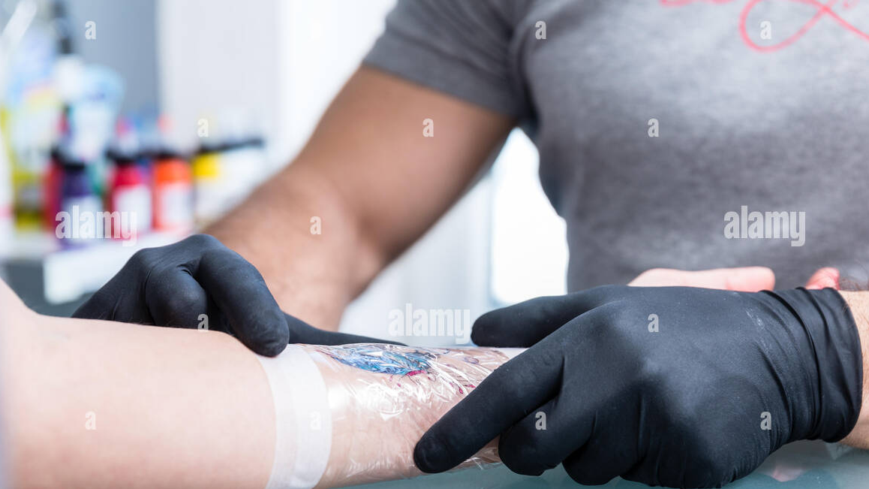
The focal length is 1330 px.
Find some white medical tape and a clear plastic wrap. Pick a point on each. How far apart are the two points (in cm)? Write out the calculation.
White medical tape: pixel (298, 422), depth ≈ 60.0 cm
Clear plastic wrap: pixel (365, 410), depth ≈ 63.0 cm
Difference across the image ≈ 2.9 cm
Depth difference = 63.0 - 60.0 = 3.0 cm
Total distance = √(difference across the image² + depth difference²) = √(2.9² + 3.0²) = 4.2 cm
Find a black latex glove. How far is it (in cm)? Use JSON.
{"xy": [657, 384], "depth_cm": 59.8}
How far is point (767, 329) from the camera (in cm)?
64.1
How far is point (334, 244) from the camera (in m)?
0.94
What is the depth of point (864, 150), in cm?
83.1
